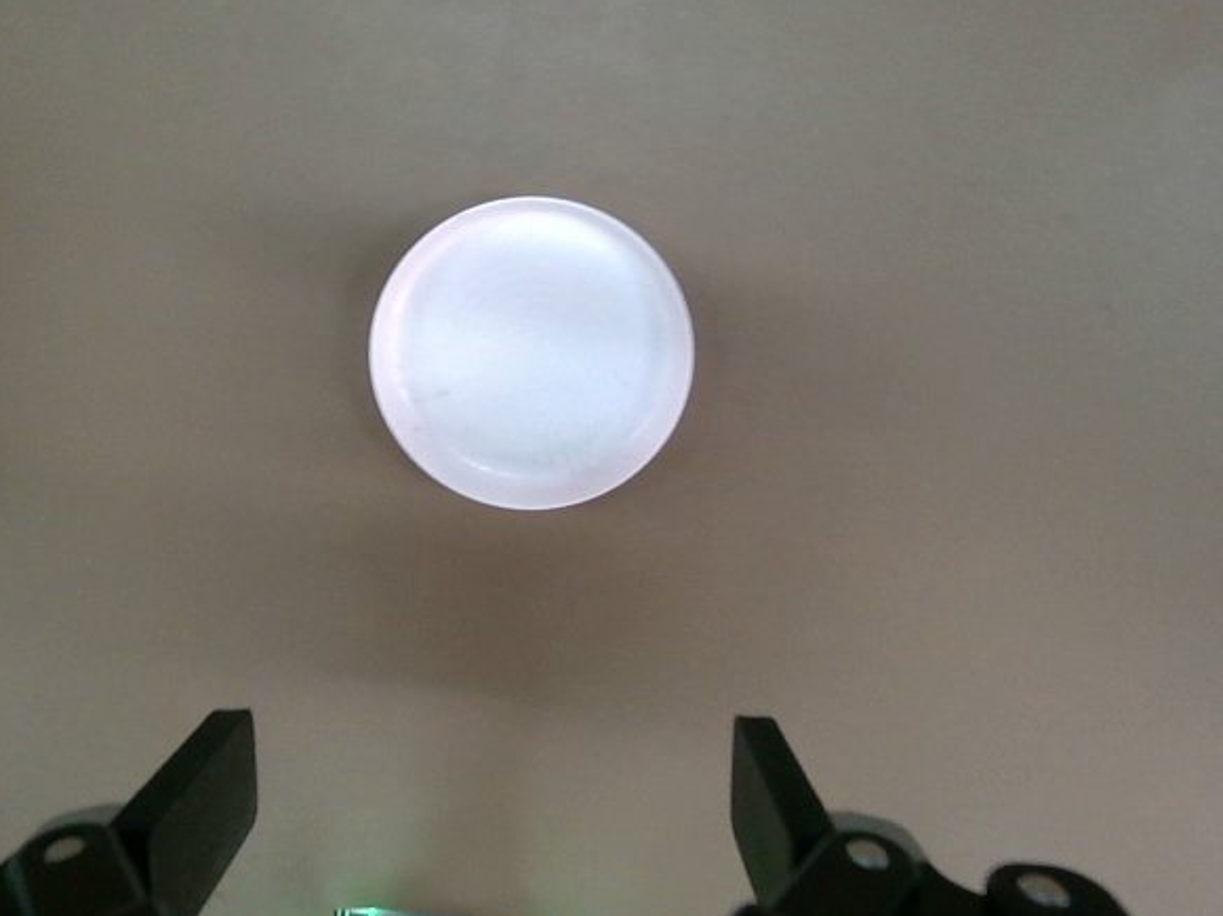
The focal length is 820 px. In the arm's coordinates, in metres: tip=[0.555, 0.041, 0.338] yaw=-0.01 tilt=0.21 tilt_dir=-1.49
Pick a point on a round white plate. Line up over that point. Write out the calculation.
Round white plate: at (533, 340)
Where the gripper would land: (519, 358)
Gap right in the image ≈ 0.009 m
Gap up in the image ≈ 0.011 m
Image right, in the arm's axes = (cos(yaw), sin(yaw)) = (cos(-0.01), sin(-0.01)) = (1.000, -0.010)
Image up, in the arm's axes = (-sin(yaw), cos(yaw)) = (0.010, 1.000)
Move = gap right × image right + gap up × image up = 0.009 × (1.000, -0.010) + 0.011 × (0.010, 1.000) = (0.009, 0.011) m
Target = tip + move = (0.555, 0.041) + (0.009, 0.011) = (0.564, 0.052) m
Distance to move = √(0.009² + 0.011²) = 0.014 m
Lined up before the move (within 0.02 m)? 0.014 < 0.02, so yes
